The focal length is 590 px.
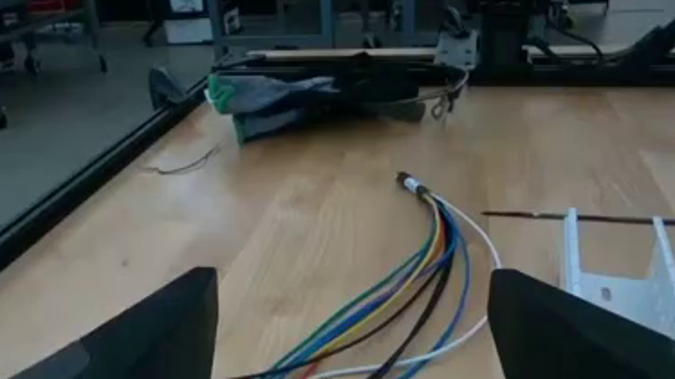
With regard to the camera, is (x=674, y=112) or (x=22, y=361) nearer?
(x=22, y=361)

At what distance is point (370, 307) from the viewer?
352mm

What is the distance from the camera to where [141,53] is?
13.555 ft

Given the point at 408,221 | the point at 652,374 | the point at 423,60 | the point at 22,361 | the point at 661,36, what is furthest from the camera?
the point at 423,60

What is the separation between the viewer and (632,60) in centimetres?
66.8

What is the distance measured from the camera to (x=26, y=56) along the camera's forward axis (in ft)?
13.002

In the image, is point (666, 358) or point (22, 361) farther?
point (22, 361)

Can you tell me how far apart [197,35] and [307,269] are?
409.9 cm

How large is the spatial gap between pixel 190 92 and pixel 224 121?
7.8 centimetres

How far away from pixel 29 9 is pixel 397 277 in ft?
14.073

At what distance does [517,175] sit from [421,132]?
0.124 meters

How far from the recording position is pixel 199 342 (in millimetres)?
90

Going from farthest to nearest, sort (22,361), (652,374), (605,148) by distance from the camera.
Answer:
(605,148)
(22,361)
(652,374)

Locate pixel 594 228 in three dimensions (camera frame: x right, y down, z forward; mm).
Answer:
(182, 28, 423)

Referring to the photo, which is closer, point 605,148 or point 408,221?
point 408,221

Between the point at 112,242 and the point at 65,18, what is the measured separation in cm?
387.0

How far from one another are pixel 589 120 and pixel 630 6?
11.366 ft

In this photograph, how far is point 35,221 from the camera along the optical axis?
45.4 cm

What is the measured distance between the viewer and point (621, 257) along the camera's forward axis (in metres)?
0.391

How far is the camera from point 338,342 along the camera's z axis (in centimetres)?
33.0

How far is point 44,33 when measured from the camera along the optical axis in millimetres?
4965

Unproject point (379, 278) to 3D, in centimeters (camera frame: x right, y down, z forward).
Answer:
(2.7, 5.8, 38.3)

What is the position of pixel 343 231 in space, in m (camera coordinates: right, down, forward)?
(0.004, 0.032, 0.435)
